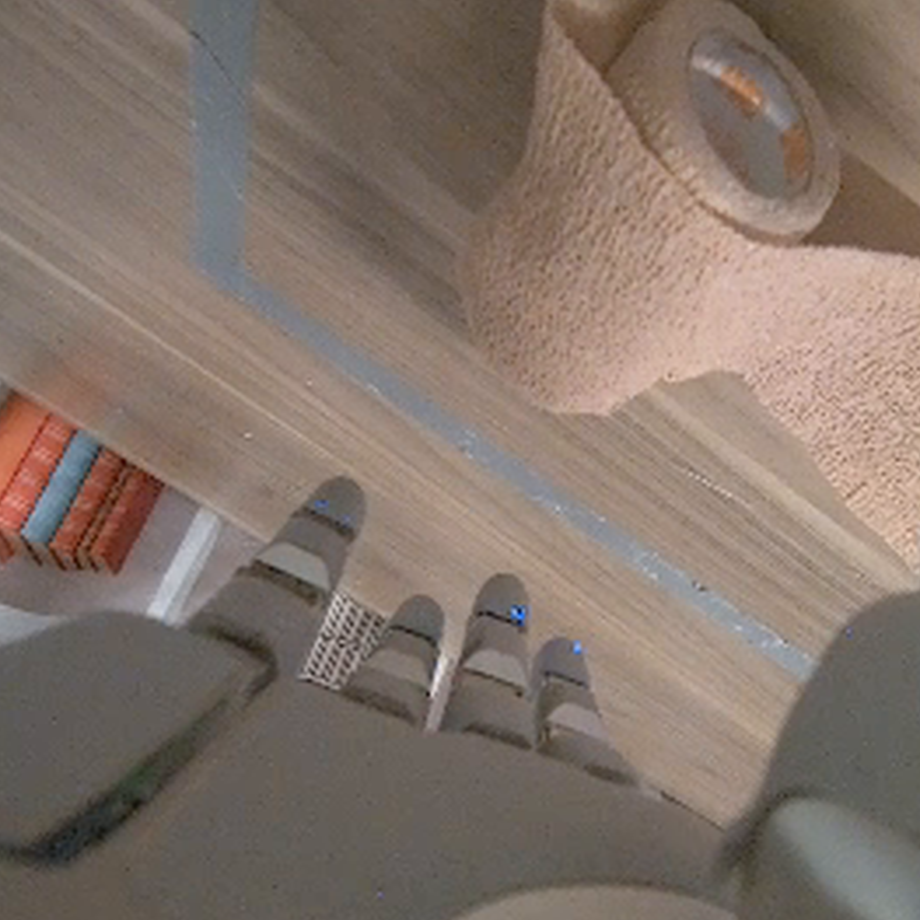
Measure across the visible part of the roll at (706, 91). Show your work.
Actual span ≈ 4.5 cm
Endpoints: (644, 25), (820, 214)
Span in pixels = √((820 - 644)² + (214 - 25)²) = 258 px
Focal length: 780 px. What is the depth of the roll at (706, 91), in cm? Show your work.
Depth = focal length × actual span / span in pixels = 780 × 4.5 / 258 = 13.6 cm
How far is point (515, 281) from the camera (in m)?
0.17
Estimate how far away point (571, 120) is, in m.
0.14
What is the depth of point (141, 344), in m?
0.37
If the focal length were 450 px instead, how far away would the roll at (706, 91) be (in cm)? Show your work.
Depth = focal length × actual span / span in pixels = 450 × 4.5 / 258 = 7.8 cm
